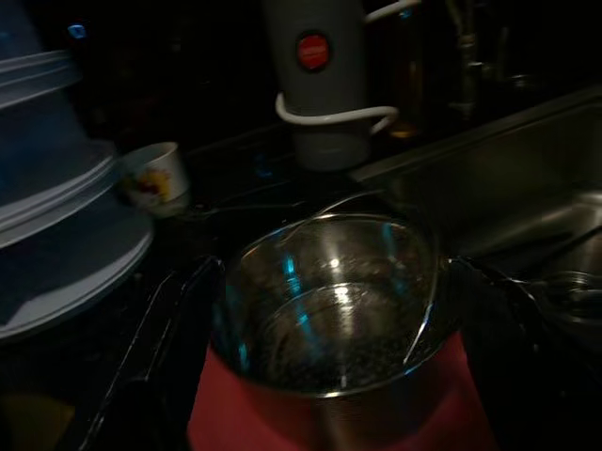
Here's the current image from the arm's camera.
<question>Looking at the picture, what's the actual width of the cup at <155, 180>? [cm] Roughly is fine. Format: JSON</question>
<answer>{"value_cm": 8}</answer>
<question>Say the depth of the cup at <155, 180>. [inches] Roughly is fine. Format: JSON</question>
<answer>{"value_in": 19}</answer>
